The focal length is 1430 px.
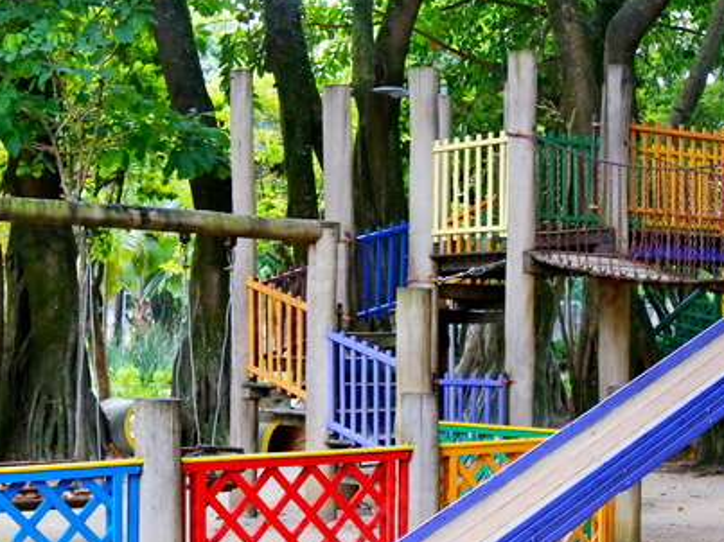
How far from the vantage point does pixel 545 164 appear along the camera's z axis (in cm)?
1275

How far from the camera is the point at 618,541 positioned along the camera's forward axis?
10174 mm

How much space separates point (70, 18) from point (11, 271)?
146 inches

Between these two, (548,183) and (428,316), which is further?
(548,183)

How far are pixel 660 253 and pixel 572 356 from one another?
832 cm

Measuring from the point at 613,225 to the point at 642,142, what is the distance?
852 mm

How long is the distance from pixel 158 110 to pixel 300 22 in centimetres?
487

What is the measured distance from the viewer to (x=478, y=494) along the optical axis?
6.94 metres

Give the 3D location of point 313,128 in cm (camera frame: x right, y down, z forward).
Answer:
(-62, -183, 1853)

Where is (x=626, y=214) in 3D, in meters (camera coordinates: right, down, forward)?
(2.19, -0.47, 11.82)

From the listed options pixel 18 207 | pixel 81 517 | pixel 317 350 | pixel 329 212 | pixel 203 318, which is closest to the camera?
pixel 81 517

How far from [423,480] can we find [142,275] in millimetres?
30987

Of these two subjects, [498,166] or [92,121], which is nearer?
[498,166]

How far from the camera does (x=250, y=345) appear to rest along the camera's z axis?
13962 millimetres

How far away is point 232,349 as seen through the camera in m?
13.9

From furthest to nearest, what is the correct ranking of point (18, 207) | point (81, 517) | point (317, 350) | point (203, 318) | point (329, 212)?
point (203, 318), point (329, 212), point (317, 350), point (18, 207), point (81, 517)

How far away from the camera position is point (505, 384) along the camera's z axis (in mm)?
11637

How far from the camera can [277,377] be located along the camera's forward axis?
13.7 m

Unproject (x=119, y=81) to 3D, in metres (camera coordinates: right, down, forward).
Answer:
(-2.41, -1.88, 14.45)

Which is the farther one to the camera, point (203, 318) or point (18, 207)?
point (203, 318)

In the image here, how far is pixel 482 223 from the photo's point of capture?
493 inches

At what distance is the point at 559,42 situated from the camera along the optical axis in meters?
17.1

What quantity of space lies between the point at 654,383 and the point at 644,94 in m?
16.7
